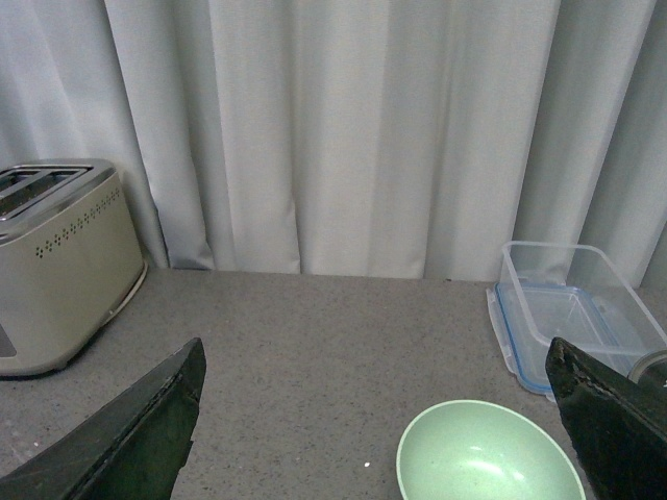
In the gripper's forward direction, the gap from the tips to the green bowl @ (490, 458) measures 6 inches.
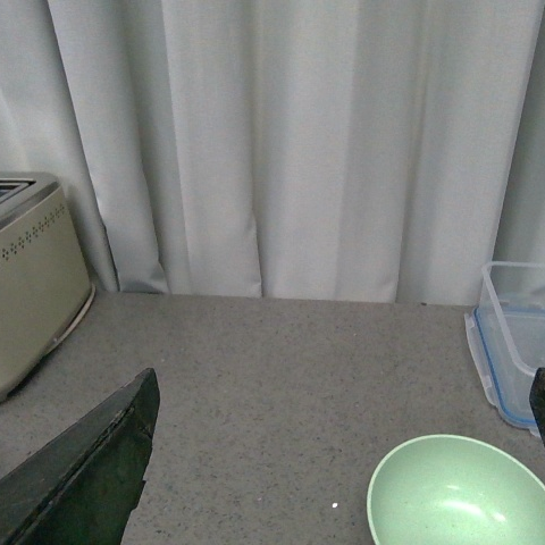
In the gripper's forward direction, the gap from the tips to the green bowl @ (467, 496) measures 6 inches.
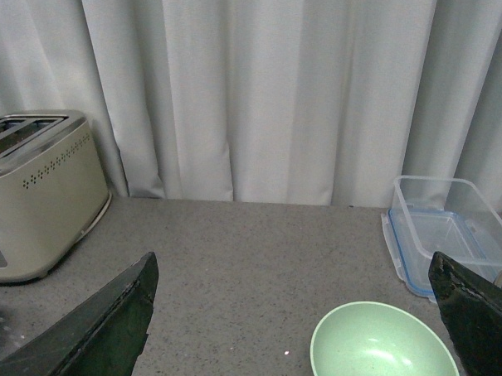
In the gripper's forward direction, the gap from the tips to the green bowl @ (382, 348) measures 6 inches.
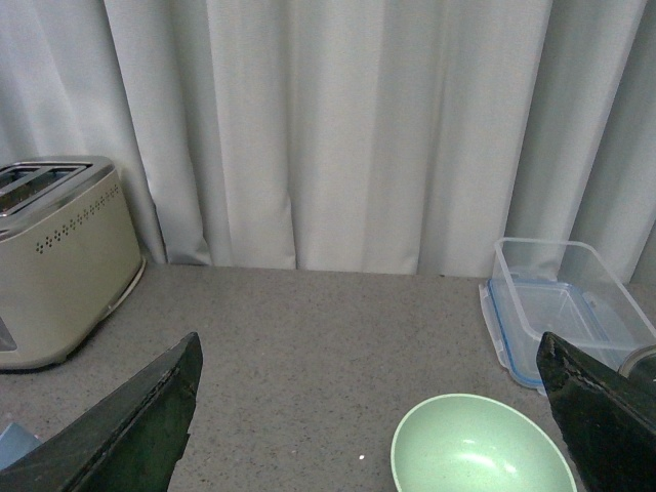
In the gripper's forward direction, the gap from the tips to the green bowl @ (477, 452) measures 6 inches.
